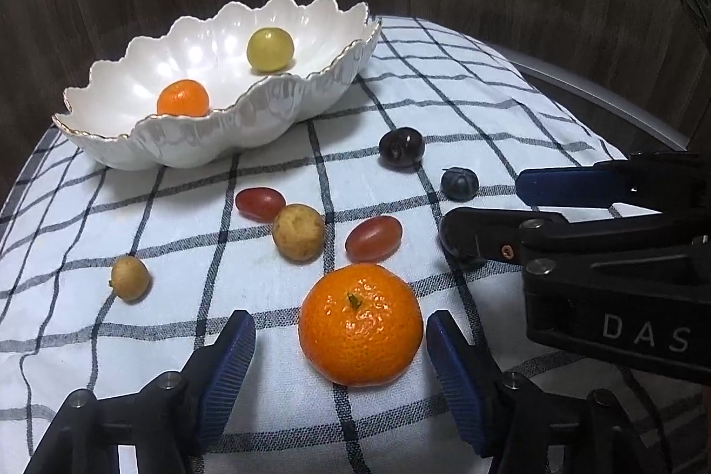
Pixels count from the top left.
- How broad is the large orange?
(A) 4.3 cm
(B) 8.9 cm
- A
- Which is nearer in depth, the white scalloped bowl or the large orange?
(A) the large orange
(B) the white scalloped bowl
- A
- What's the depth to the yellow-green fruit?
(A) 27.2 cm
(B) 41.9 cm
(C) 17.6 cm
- A
